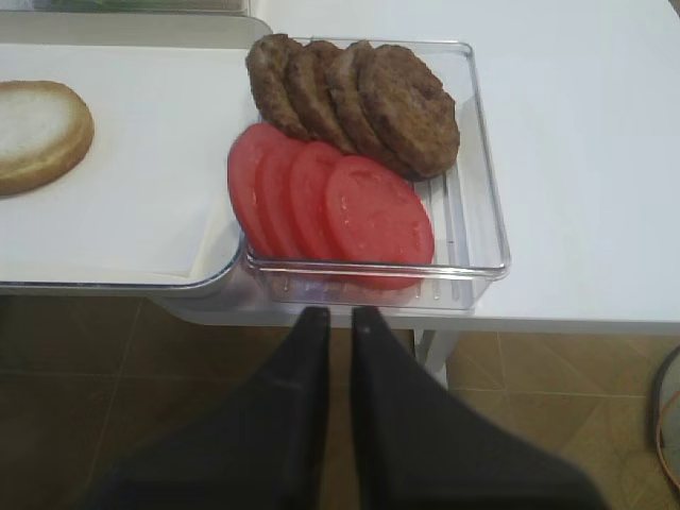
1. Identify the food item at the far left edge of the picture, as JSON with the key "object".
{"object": "bun piece"}
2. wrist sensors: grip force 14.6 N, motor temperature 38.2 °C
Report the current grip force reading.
14.6 N
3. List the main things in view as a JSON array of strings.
["brown round patties", "red round slices", "clear container", "bun piece", "white tray", "white table", "tiled floor", "dark gripper fingers"]
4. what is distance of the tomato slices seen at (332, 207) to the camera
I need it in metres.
0.274 m.
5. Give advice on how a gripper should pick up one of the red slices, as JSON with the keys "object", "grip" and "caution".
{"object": "red slice", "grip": "pinch gently by the opposite edges with light force", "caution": "separate it from the overlapping slices first and avoid squeezing, as it may be soft"}
